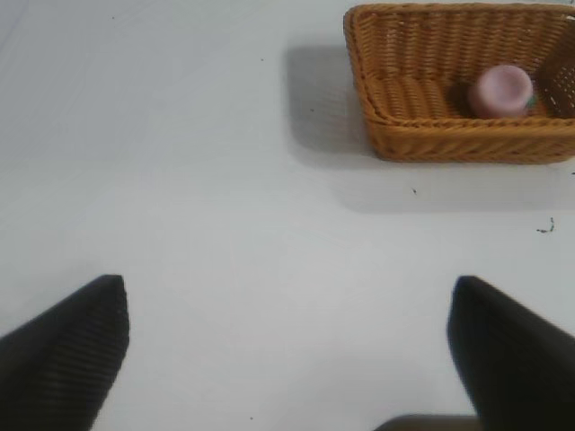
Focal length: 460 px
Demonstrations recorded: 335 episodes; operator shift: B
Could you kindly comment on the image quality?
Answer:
The image is evenly lit but rather soft and a little blurry.
Which has the larger depth value, the spot at (243, 305) or the spot at (55, 101)?
Answer:
The spot at (55, 101)
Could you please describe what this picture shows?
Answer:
A robot's wrist or hand-held gripper camera looks down on a pale surface with a brown woven basket holding a rounded pink object, while dark gripper fingers show at the lower sides and part of a brown object shows at the bottom edge.
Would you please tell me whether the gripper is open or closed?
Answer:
It is open.
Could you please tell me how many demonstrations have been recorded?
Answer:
335 episodes have been recorded.
How far from the camera would you say the basket near (395, 135) is, in inches?
Answer:
15 inches
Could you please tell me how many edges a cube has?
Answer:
Twelve edges.
Depth reading at the peach near (500, 90), in inches?
Answer:
18 inches
